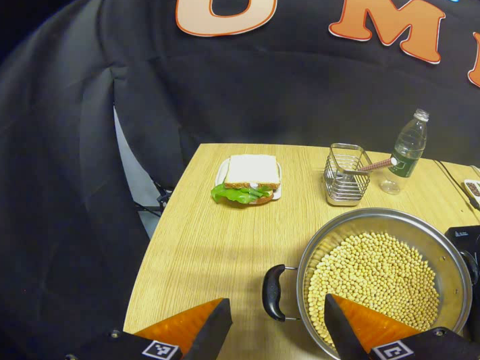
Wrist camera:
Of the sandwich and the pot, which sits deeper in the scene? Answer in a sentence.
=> Seen from the camera, of the sandwich and the pot the further one is the sandwich.
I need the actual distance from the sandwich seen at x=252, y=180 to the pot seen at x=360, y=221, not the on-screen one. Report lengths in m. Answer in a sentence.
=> The real-world distance between the sandwich seen at x=252, y=180 and the pot seen at x=360, y=221 is approximately 0.212 m.
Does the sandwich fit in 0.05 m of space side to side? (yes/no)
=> no
